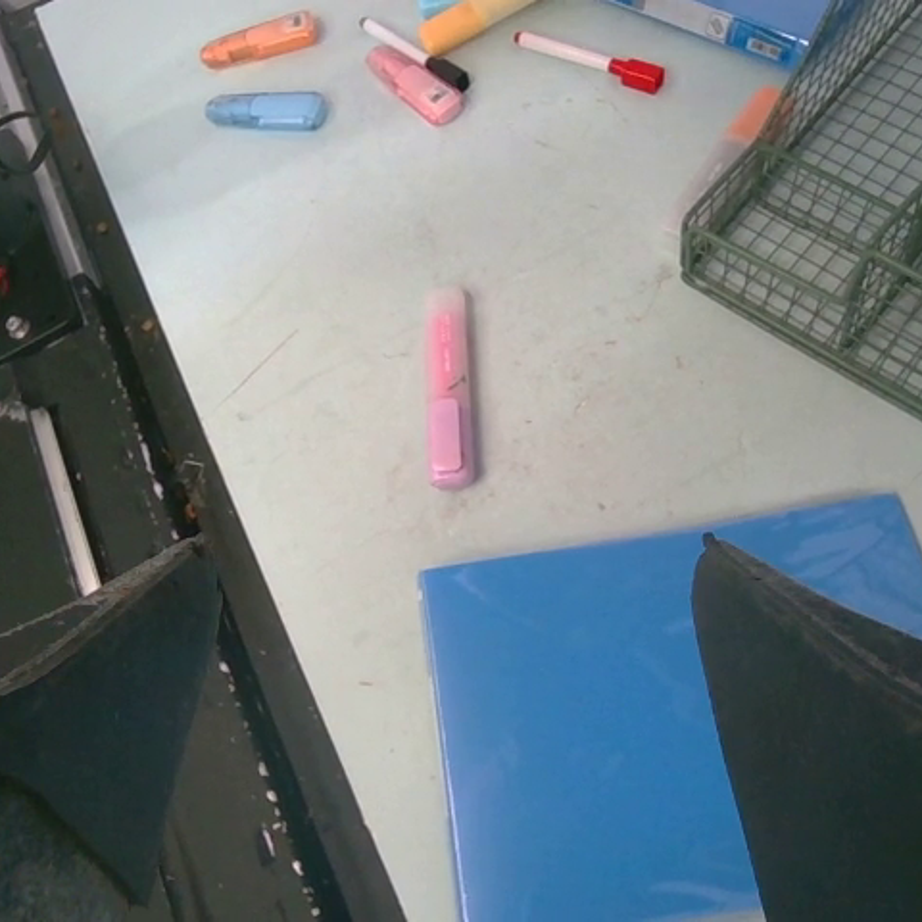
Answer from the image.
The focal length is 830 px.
Quick one, camera's view: which side of the blue folder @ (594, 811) is farther from the gripper, left or right?
Answer: right
Which way, right or left, would I slide the gripper in a photo edit to move it toward the blue folder?
Answer: right
